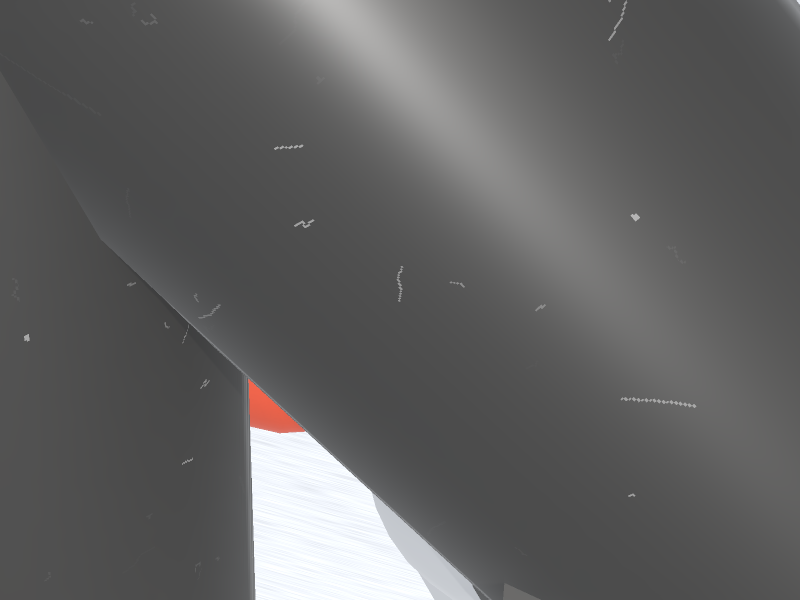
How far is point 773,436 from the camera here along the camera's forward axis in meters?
0.239

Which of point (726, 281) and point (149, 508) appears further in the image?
point (149, 508)

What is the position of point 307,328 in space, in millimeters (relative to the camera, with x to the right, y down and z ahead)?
(-9, 3, 228)

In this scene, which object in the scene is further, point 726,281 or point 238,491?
point 238,491

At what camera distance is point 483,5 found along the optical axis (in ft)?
0.689

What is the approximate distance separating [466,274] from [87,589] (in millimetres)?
67

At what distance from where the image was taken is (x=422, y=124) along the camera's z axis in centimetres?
21.2

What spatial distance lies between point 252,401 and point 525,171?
1.236 feet

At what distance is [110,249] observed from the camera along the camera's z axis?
0.233m

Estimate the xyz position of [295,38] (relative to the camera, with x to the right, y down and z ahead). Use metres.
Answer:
(-0.009, -0.024, 0.205)

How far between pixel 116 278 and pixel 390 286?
32mm

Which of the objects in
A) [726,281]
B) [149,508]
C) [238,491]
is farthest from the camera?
[238,491]

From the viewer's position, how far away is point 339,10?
20.5 centimetres

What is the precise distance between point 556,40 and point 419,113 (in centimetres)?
1.5

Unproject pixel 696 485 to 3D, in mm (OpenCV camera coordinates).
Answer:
(31, 20, 239)

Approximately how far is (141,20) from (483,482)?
6.6cm

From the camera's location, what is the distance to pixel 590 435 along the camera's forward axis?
0.768ft

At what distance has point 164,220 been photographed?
0.728ft

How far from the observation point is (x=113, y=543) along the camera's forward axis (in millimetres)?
258

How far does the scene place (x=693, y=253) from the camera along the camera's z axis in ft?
0.746

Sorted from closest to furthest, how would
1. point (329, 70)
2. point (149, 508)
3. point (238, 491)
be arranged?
1. point (329, 70)
2. point (149, 508)
3. point (238, 491)

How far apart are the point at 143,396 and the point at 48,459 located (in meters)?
0.013
